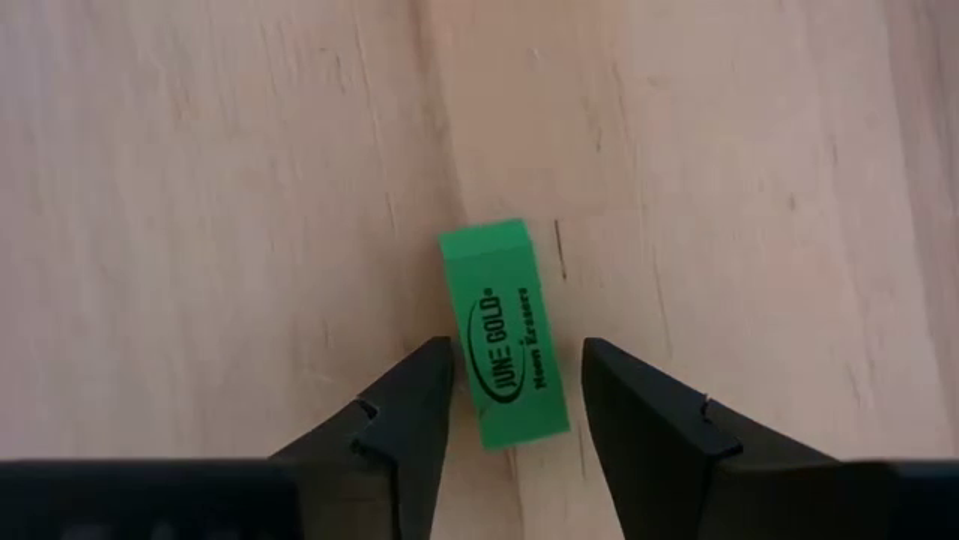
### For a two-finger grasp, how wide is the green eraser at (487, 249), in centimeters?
approximately 1.8 cm

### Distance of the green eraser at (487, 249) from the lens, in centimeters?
approximately 10.0 cm

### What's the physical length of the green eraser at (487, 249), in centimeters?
approximately 4.6 cm

